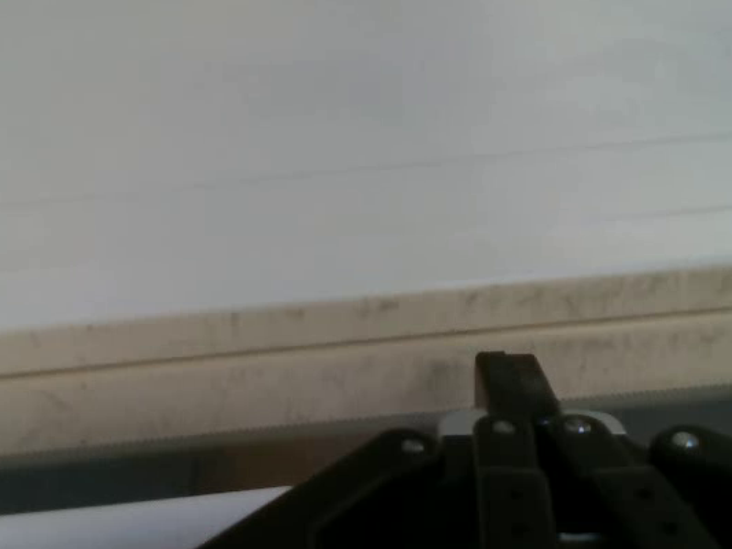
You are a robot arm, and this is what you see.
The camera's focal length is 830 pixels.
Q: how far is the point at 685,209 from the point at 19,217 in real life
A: Approximately 19.5 centimeters.
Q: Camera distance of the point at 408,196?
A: 25.0 centimeters, roughly.
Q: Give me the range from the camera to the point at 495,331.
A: Estimated at 22.8 centimeters.
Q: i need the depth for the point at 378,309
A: The point at 378,309 sits about 22.1 centimeters away.
